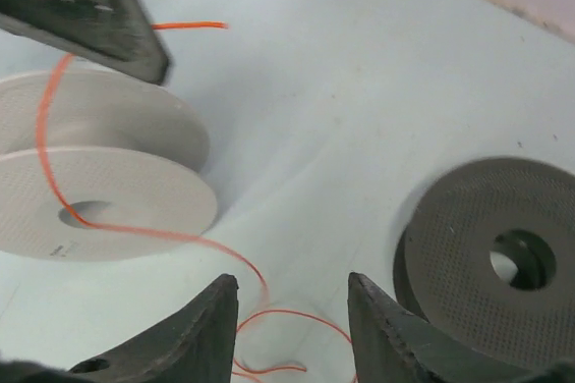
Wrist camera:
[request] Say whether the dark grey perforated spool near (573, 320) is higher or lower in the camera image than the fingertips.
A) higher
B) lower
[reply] B
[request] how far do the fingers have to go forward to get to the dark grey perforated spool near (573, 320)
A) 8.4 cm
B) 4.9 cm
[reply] A
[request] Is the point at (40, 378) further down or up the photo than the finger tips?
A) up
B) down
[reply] B
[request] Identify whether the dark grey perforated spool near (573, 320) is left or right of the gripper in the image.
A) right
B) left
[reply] A
